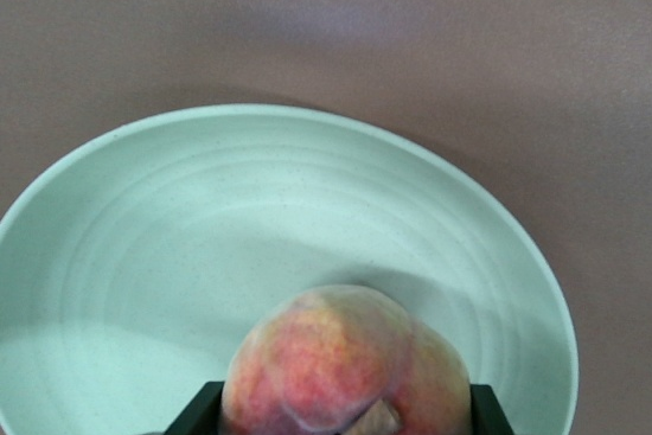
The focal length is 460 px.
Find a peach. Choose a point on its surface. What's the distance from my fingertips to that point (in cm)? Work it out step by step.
Where the fingertips would meet: at (352, 398), depth ≈ 16.4 cm
Peach: at (340, 349), depth ≈ 12.3 cm
Ahead = object depth - fingertip depth = 12.3 - 16.4 = -4.1 cm
Right of the fingertips ≈ 0.0 cm
Down from the fingertips ≈ -2.8 cm
Distance = sqrt(ahead^2 + right^2 + down^2) = sqrt((-4.1)^2 + 0.0^2 + (-2.8)^2) = 5.0 cm
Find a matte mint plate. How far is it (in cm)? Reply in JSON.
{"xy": [151, 247], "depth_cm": 17.2}
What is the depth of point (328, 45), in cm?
15.1
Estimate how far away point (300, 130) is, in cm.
14.7
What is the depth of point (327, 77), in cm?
15.5
